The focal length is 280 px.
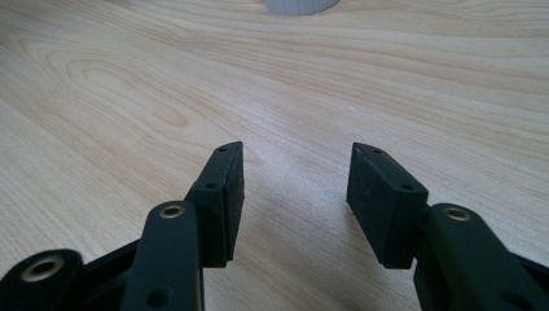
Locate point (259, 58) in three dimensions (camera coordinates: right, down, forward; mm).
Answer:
(-9, -58, 171)

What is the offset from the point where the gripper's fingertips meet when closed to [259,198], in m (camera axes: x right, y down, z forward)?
(-0.015, 0.012, 0.008)

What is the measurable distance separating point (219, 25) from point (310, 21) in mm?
64

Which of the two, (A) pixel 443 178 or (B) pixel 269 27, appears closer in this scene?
(A) pixel 443 178

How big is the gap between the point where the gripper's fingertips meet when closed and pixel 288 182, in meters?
0.01

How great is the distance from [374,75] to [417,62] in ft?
0.08

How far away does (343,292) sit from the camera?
0.10m

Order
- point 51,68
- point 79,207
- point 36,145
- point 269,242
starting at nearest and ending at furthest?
point 269,242 → point 79,207 → point 36,145 → point 51,68

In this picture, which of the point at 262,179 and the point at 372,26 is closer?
the point at 262,179

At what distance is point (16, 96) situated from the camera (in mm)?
191

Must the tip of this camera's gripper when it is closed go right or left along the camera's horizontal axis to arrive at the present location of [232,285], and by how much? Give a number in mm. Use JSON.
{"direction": "left", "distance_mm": 24}

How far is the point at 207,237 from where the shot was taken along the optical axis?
7.3cm

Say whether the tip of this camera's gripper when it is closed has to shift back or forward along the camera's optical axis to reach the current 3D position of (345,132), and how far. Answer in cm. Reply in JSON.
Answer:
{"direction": "forward", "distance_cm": 1.9}

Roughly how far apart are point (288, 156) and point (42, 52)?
0.22 m

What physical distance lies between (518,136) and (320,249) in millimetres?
96

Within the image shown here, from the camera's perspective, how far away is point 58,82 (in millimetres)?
192

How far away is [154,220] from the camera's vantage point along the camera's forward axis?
0.06 meters

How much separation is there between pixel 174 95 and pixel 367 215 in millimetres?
130

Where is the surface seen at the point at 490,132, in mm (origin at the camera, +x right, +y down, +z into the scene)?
(93, -10, 120)

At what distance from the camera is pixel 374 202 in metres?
0.08

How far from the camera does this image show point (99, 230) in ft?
0.41

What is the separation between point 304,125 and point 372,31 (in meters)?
0.08

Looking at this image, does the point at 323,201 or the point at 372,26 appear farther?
the point at 372,26

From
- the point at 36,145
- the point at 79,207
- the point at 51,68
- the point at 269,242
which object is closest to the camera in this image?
the point at 269,242

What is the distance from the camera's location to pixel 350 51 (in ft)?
0.53

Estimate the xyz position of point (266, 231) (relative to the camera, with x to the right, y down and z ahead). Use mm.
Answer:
(-3, 30, 112)

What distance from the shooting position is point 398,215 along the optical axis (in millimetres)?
71
